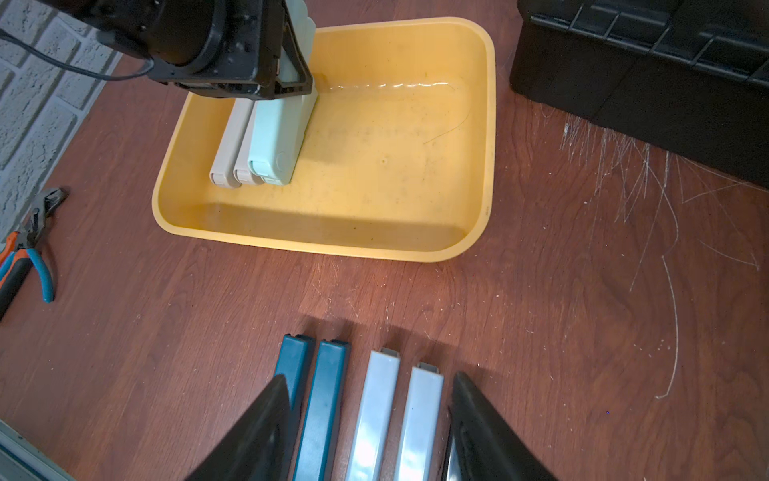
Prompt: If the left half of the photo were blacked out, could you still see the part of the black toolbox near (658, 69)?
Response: yes

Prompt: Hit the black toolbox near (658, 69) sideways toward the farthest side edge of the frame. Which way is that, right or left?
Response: left

